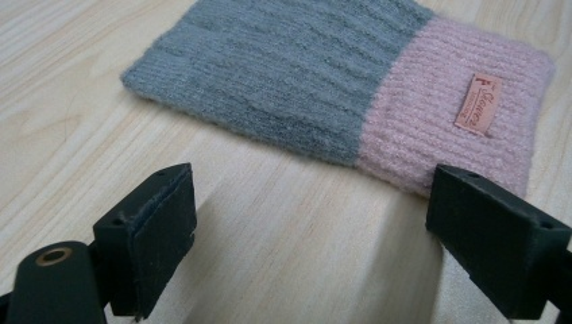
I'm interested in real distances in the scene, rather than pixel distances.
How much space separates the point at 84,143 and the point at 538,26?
0.741 ft

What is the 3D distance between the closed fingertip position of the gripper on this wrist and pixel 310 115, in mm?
26

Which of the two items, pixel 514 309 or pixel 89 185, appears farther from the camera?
pixel 89 185

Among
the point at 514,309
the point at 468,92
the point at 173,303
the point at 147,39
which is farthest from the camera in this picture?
the point at 147,39

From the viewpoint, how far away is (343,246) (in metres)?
0.100

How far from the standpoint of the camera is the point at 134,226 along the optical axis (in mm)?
61

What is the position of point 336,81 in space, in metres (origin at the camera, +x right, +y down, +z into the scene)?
(0.021, -0.034, 0.122)

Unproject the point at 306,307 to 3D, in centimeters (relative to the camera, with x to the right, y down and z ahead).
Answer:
(0.6, 4.6, 9.2)

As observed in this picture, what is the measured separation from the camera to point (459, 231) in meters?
0.077

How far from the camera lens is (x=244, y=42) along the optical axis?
0.438 feet

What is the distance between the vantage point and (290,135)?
0.377ft

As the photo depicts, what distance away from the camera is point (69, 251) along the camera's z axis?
0.198 ft

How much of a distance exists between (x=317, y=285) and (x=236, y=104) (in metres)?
0.074

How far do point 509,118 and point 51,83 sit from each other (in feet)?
0.644

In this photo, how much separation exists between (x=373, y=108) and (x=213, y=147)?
6.5 cm

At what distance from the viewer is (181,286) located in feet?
0.309

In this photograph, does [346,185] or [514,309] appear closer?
[514,309]

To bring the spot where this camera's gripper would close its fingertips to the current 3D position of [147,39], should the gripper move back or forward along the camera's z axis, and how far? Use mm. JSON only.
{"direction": "forward", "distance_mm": 33}

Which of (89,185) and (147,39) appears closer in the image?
(89,185)

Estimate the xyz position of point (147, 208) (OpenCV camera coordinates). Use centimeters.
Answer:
(-3.1, 1.0, 6.6)

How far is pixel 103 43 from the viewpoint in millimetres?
145

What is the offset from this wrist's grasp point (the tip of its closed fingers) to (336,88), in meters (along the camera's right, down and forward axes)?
(0.011, -0.038, 0.007)

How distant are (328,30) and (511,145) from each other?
89 mm

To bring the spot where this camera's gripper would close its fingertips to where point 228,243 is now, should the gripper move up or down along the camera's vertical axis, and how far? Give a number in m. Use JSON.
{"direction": "down", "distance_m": 0.020}

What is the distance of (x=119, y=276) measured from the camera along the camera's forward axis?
61mm

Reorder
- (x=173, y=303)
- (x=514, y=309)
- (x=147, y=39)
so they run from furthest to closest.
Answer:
1. (x=147, y=39)
2. (x=173, y=303)
3. (x=514, y=309)

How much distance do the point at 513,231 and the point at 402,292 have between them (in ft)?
0.140
